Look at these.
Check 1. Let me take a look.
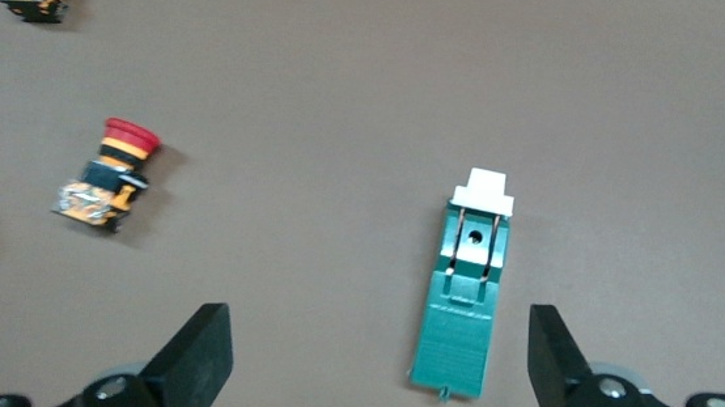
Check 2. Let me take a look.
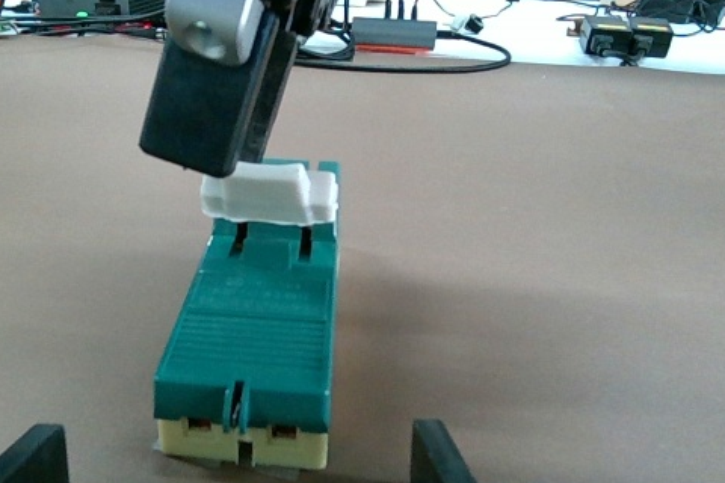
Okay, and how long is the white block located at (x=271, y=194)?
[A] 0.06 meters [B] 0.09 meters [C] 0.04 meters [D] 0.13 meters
C
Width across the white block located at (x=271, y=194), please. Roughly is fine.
0.02 meters
